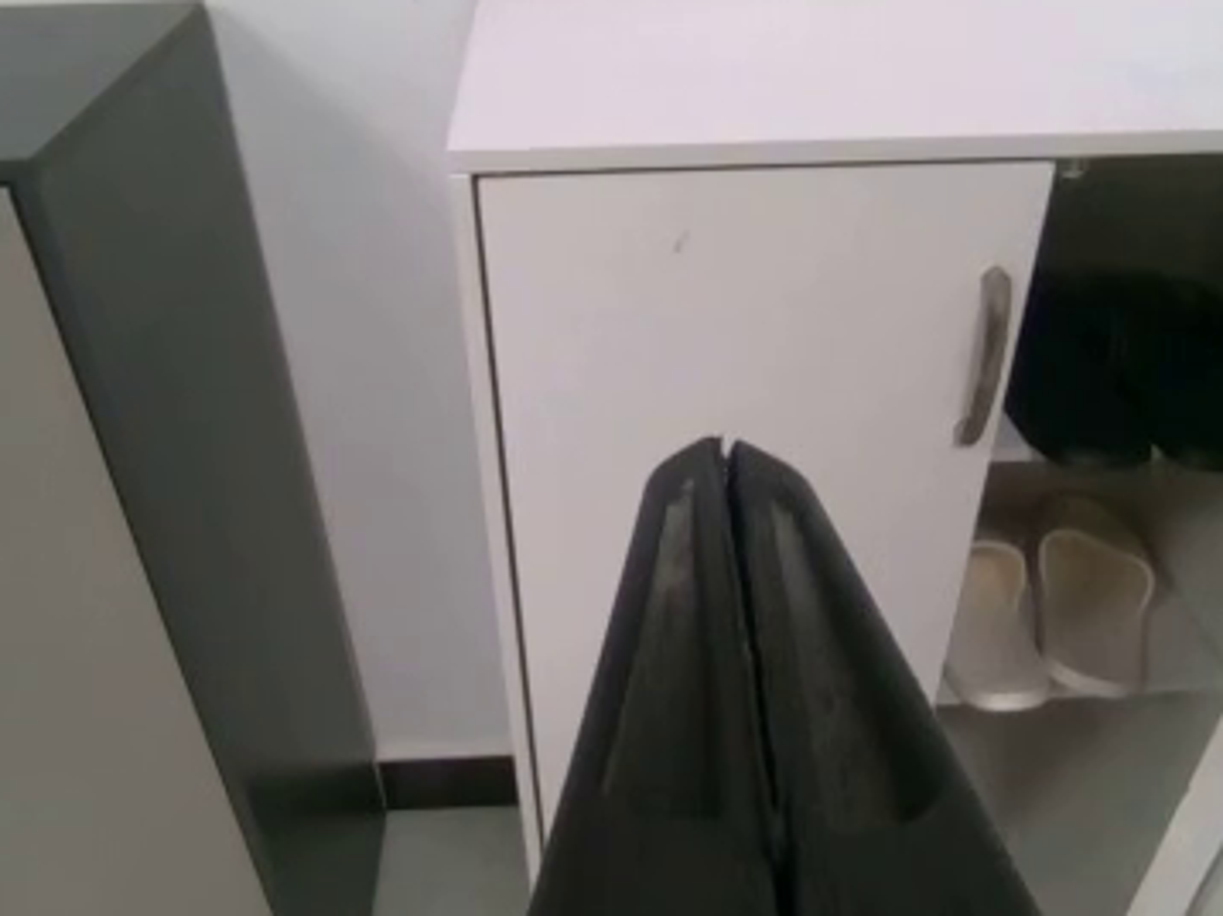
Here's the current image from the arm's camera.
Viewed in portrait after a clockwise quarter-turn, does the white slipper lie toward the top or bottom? bottom
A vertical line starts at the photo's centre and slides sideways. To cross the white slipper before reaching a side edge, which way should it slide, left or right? right
